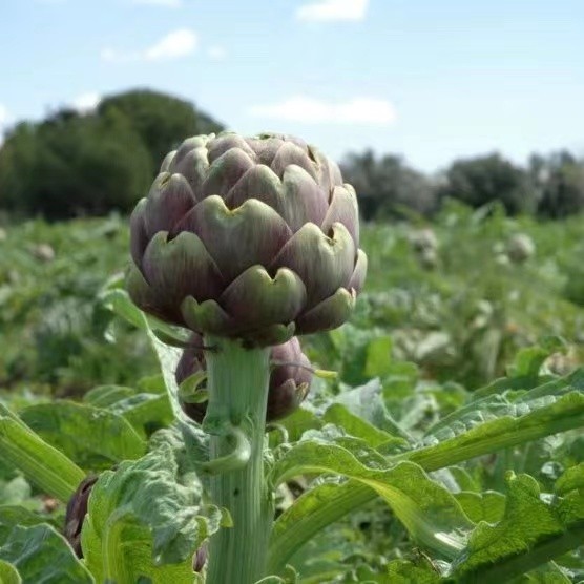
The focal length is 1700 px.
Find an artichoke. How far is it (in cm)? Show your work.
Location: (248, 240)
Edges: (132, 233), (366, 256)
Size in the image = sqrt((366 - 132)**2 + (256 - 233)**2) = 235 px
Physical size ~ 10.1 cm
Depth = focal length * physical size / size in the image = 1700 * 10.1 / 235 = 73.1 cm
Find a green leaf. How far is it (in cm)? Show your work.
Location: (386, 482)
Edges: (274, 467), (472, 524)
Size in the image = sqrt((472 - 274)**2 + (524 - 467)**2) = 206 px
Physical size ~ 9.3 cm
Depth = focal length * physical size / size in the image = 1700 * 9.3 / 206 = 76.7 cm
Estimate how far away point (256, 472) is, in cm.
78.3
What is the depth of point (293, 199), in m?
0.726
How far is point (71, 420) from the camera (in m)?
0.922
